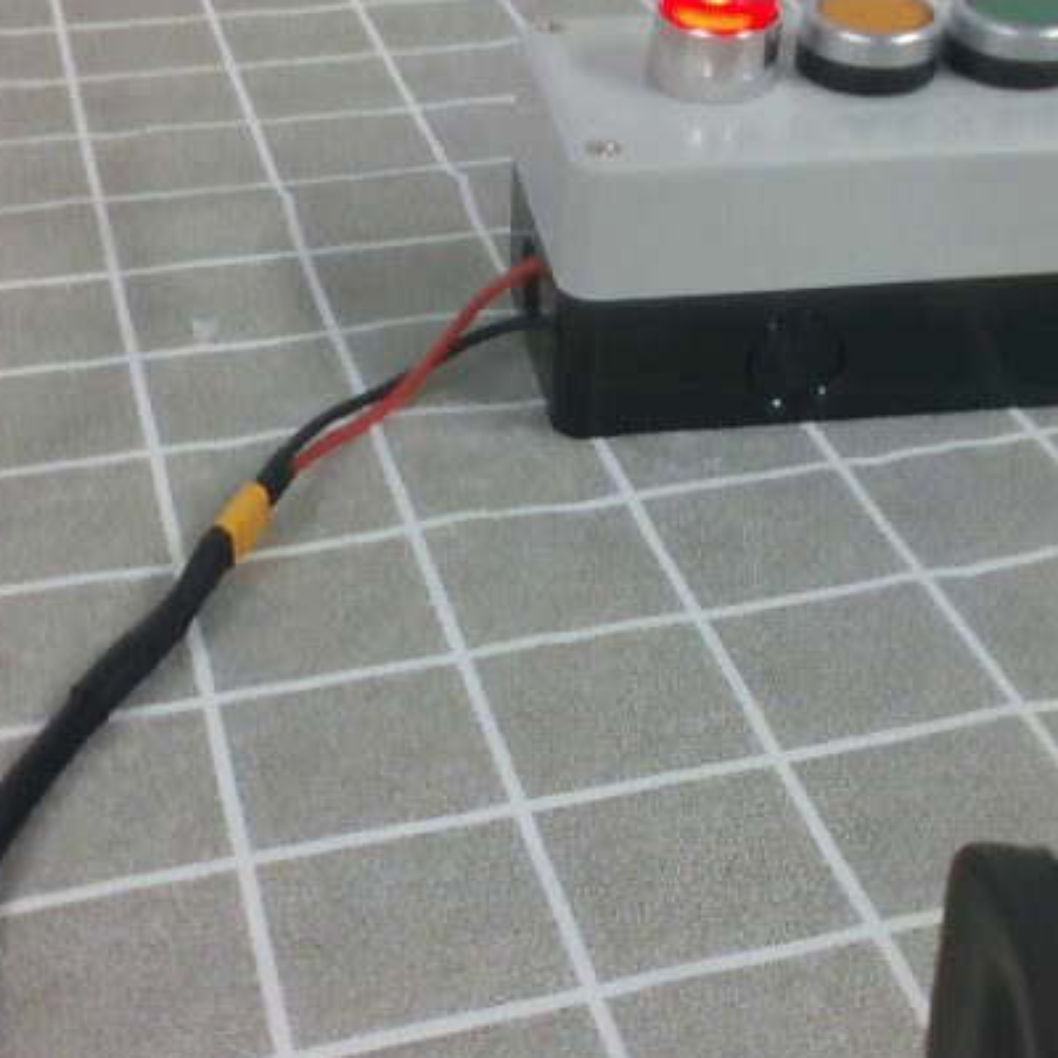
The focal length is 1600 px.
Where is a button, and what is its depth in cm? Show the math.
Location: (866, 38)
Edge pixels: (800, 40), (940, 40)
Span in pixels = 940 - 800 = 140 px
Real span ≈ 2.8 cm
Depth = focal length * real span / span in pixels = 1600 * 2.8 / 140 = 32.0 cm
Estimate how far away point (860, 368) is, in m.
0.356
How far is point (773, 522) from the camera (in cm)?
33.8
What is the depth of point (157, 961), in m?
0.256
